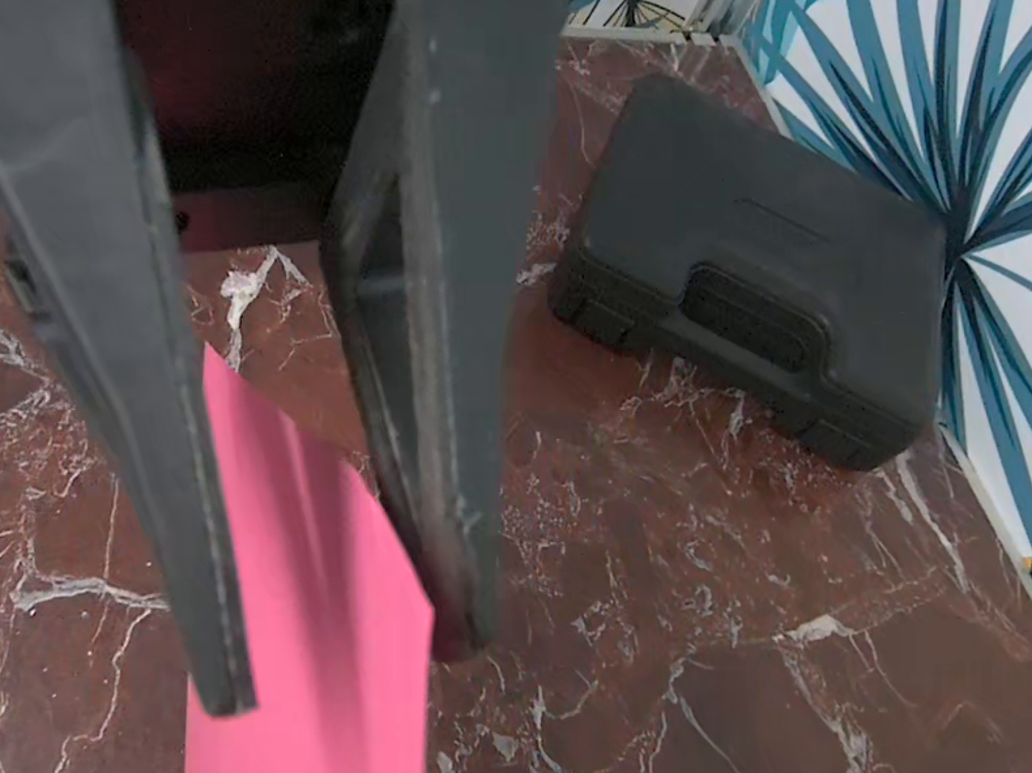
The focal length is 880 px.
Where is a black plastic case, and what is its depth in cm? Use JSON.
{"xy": [749, 259], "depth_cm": 53.7}
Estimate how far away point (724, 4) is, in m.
0.794
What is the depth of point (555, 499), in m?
0.502
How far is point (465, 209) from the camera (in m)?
0.108
